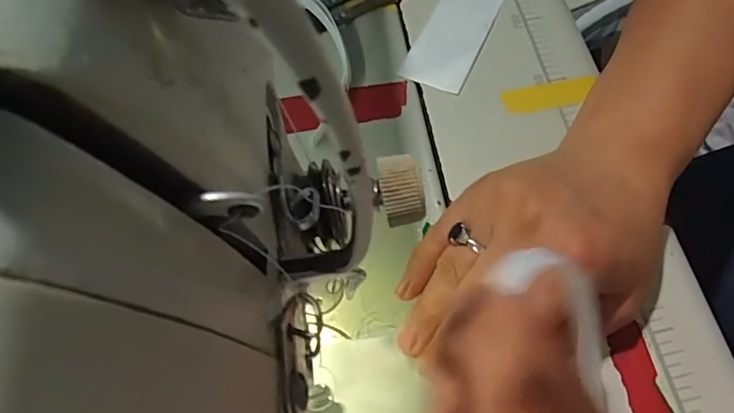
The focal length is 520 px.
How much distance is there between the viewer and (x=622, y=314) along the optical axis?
0.690 ft

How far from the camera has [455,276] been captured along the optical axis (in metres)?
0.221

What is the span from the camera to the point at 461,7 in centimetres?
32.5

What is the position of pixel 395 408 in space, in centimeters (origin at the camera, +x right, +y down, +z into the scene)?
(1.5, 8.9, 23.7)

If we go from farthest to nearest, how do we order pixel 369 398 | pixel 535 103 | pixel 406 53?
pixel 406 53 > pixel 535 103 > pixel 369 398

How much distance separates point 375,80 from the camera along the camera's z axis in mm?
312

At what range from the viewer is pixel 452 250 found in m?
0.223

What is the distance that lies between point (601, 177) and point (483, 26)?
15.3cm

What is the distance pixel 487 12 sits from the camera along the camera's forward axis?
0.322m

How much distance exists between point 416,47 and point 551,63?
3.30 inches

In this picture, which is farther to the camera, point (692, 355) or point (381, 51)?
point (381, 51)

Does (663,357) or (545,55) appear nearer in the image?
(663,357)

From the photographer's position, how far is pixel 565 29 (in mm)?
310

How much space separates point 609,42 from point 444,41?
552 mm

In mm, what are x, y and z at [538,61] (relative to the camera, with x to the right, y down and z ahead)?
(106, -89, 299)

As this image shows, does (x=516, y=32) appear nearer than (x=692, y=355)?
No

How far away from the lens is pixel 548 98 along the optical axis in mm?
289

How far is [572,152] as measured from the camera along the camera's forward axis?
0.232 m

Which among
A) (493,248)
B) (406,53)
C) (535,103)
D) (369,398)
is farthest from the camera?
(406,53)

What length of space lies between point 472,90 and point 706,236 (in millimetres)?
343

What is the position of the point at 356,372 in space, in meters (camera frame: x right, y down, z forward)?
(-0.002, 0.075, 0.245)

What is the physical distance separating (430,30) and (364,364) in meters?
0.201

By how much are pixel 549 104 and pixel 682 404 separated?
16.6cm
